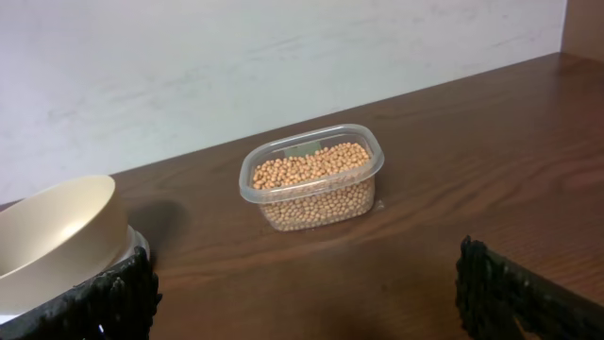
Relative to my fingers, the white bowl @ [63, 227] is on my left.
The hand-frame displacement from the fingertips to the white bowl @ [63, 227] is 11.8 inches to the left, 6.2 inches down and 9.7 inches forward.
